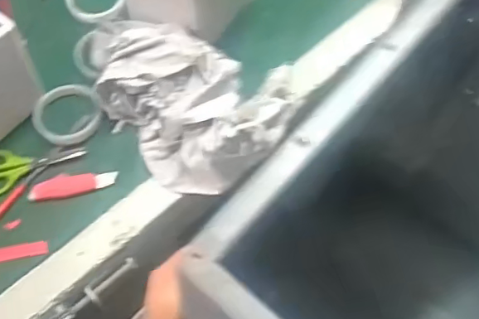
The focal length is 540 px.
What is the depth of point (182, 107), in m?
0.607
